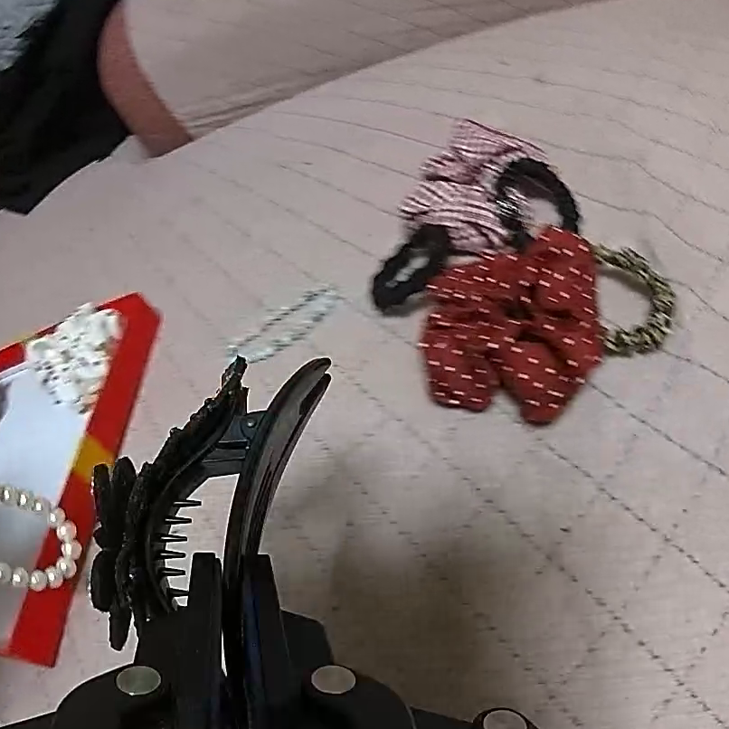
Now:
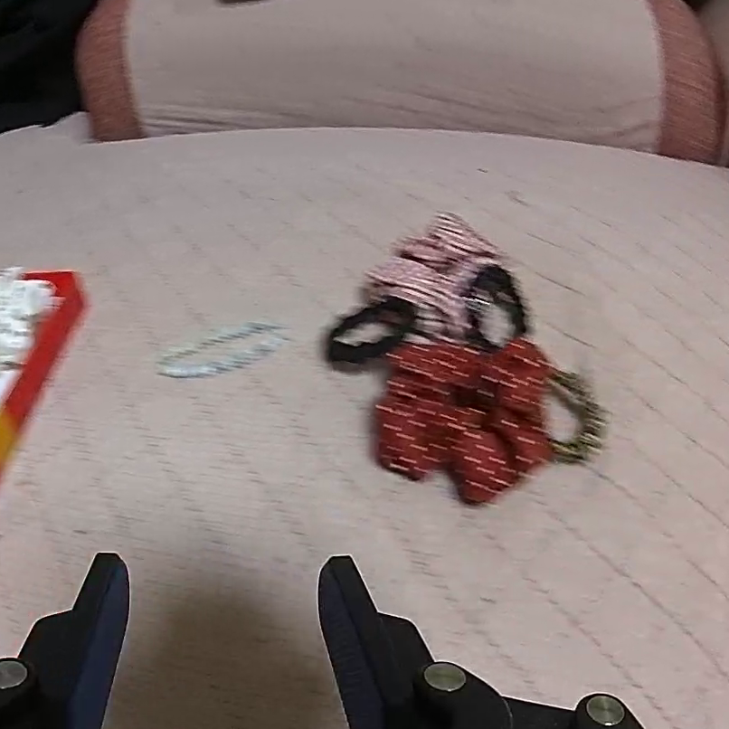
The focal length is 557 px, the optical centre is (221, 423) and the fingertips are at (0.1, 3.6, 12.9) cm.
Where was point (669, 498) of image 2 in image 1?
out of view
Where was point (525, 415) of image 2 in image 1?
[568, 313]
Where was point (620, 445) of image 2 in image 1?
[699, 316]
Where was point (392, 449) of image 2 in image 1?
[443, 384]
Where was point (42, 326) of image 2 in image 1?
[114, 352]
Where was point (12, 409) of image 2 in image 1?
[98, 434]
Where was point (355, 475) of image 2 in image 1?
[414, 420]
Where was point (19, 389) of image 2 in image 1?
[101, 414]
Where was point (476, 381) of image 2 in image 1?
[515, 289]
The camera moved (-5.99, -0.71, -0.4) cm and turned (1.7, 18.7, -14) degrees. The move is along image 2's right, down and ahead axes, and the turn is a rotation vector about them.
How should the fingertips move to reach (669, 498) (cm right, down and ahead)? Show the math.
Same point in image 1: out of view, so can't triangulate
Depth: about 20.6 cm
Right of the camera: about 22.0 cm
Down from the camera: about 3.7 cm
From the fingertips = (right, down, depth) - fingertips = (22.0, 3.7, 20.6) - (0.1, 3.6, 12.9) = (21.9, 0.1, 7.7) cm
Would the fingertips close on that exact spot? no
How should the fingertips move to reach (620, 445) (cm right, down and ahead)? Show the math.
Same point in image 1: (699, 316)
Lens distortion: too large to triangulate
Depth: about 23.1 cm
Right of the camera: about 20.4 cm
Down from the camera: about 1.1 cm
From the fingertips = (right, down, depth) - fingertips = (20.4, 1.1, 23.1) - (0.1, 3.6, 12.9) = (20.3, -2.5, 10.2) cm
Would the fingertips close on that exact spot? no
